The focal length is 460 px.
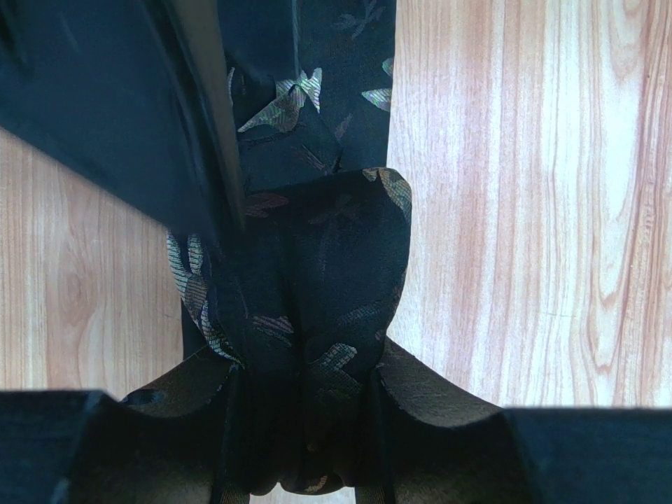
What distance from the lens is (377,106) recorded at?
150mm

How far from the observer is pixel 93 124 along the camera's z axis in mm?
59

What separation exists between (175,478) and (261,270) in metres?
0.05

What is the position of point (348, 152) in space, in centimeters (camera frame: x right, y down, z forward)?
(0.4, -3.2, 14.9)

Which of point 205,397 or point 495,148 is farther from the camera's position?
point 495,148

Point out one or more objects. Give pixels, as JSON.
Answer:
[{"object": "tie coil", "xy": [327, 241]}]

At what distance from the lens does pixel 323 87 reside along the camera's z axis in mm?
147

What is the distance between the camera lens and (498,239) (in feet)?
0.53

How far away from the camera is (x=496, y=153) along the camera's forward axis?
0.16 m

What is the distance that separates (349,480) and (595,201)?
12.3 centimetres

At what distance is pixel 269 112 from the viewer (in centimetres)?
14.5

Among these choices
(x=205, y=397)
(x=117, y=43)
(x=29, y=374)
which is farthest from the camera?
(x=29, y=374)

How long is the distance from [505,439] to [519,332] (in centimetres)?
13.9

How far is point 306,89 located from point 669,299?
0.14 metres

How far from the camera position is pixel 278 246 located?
0.308 ft

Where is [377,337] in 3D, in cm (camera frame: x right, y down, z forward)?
(0.9, 1.9, 9.9)

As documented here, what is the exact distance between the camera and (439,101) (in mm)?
156

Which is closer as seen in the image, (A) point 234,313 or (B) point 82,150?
(B) point 82,150
